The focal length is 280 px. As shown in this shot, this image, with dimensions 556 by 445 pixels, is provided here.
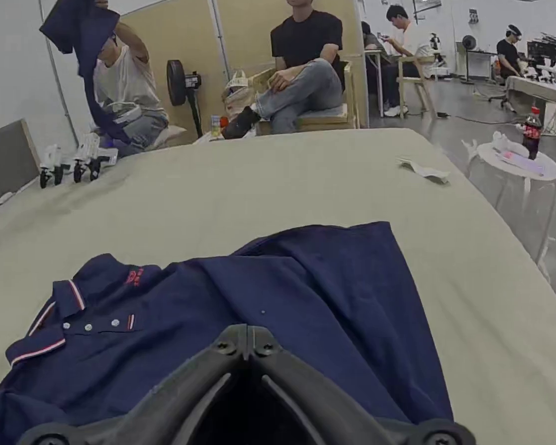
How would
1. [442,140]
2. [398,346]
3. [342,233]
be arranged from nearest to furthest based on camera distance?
1. [398,346]
2. [342,233]
3. [442,140]

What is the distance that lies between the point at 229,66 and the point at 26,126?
146.2 cm

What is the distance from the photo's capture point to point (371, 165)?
0.712m

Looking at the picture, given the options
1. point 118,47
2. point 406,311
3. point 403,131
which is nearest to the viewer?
point 406,311

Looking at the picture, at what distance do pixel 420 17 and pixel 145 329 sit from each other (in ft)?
26.335

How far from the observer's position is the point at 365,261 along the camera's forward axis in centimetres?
39.8

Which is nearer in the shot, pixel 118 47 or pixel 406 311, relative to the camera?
pixel 406 311

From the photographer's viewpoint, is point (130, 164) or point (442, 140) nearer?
point (130, 164)

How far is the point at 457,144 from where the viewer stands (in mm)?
2061

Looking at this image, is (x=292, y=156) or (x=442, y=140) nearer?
(x=292, y=156)

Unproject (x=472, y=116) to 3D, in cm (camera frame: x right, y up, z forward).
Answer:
(241.5, 123.5, 279.7)

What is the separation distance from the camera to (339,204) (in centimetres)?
56.3

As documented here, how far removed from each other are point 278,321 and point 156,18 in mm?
2295

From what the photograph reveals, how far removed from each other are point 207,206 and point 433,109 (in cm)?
310.4

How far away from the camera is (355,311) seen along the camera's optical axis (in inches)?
12.59

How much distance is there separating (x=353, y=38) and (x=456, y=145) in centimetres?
126.0

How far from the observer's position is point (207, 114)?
1.983 metres

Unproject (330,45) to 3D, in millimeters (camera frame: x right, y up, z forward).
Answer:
(314, 955, 1336)

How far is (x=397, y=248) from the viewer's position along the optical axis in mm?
412

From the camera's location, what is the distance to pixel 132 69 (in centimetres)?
133.0

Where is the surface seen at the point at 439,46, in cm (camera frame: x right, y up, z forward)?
(420.4, 427.4, 548.1)

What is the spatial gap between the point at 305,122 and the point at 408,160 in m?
0.804

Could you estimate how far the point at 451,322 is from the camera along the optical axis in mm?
298
